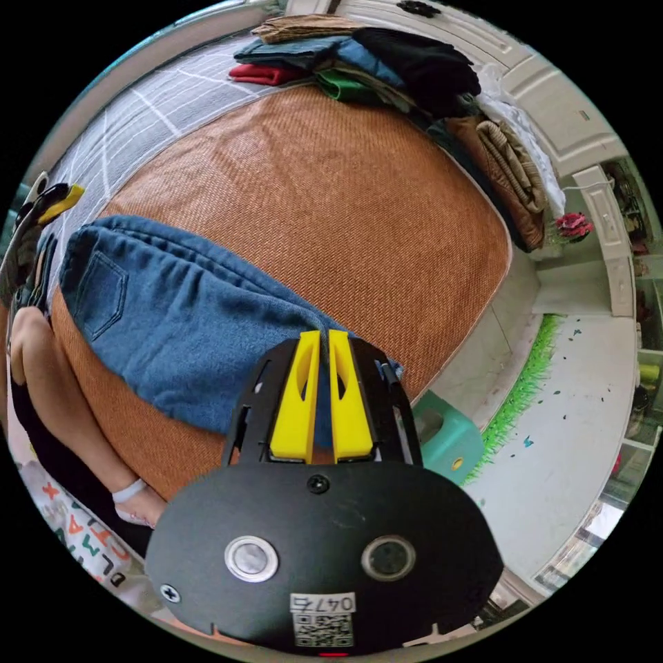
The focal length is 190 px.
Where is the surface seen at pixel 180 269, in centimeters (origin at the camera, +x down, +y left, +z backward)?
(-8.3, 19.7, -19.5)

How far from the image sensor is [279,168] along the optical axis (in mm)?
231

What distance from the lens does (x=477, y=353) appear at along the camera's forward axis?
0.951 metres

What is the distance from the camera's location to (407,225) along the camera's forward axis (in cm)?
27.4

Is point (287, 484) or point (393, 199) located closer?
point (287, 484)

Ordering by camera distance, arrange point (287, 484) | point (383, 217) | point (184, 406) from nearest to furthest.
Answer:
point (287, 484)
point (184, 406)
point (383, 217)

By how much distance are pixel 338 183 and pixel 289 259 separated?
15.3 centimetres

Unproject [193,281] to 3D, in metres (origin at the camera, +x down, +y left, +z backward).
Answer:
(-0.066, 0.173, -0.198)

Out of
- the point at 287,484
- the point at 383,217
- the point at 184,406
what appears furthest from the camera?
the point at 383,217

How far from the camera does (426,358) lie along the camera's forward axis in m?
0.281

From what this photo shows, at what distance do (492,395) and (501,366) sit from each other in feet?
0.692

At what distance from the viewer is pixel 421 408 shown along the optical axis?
776 millimetres

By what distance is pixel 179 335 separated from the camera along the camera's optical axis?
0.198 m

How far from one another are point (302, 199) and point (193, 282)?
190 millimetres

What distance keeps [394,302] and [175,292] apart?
301mm

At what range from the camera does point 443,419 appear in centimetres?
64.7

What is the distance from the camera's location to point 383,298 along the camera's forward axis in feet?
0.864

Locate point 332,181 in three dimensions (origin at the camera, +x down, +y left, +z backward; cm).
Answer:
(-23.9, 0.2, -24.7)

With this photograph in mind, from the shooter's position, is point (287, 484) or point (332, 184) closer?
point (287, 484)

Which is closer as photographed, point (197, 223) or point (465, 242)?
point (197, 223)

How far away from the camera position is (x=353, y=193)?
0.832 feet

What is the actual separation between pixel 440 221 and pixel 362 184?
0.153 metres

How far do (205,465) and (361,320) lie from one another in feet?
1.059
